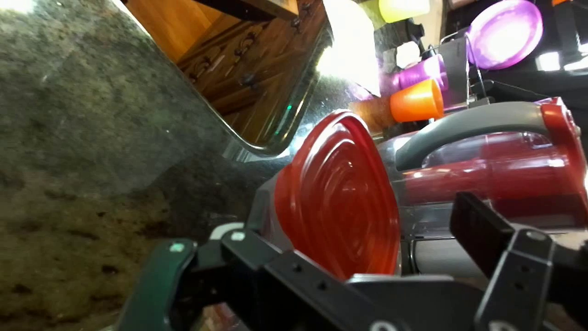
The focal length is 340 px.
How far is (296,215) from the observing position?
0.648 feet

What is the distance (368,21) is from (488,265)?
0.587m

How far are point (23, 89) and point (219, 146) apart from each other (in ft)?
0.452

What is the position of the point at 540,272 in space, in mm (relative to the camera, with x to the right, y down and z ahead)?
(65, 28, 89)

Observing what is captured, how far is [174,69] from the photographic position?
10.57 inches

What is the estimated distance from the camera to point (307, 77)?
44.4 cm

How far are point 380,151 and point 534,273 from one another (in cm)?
40.4

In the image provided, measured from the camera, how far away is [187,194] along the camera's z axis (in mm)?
257

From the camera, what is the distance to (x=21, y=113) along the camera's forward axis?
0.182m

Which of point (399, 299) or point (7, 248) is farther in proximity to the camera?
point (7, 248)

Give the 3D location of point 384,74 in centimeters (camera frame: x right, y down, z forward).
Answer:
(17.3, -18.1, 66.4)

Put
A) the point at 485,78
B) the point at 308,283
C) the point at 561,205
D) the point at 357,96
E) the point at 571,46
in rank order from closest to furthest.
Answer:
the point at 308,283
the point at 561,205
the point at 357,96
the point at 571,46
the point at 485,78

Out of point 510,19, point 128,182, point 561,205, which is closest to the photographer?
point 128,182

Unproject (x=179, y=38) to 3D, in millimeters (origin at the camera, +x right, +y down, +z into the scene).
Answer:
(-466, -510, 1341)

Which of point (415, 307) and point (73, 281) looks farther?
point (73, 281)

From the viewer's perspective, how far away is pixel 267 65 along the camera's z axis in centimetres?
61.6

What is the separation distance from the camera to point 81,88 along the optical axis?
209 millimetres

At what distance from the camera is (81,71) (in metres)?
0.211

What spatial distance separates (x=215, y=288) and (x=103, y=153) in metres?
0.145

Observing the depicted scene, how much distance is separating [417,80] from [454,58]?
0.474 feet

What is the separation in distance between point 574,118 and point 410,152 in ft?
2.270

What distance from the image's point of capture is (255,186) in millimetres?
319

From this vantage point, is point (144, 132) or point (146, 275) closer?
point (146, 275)
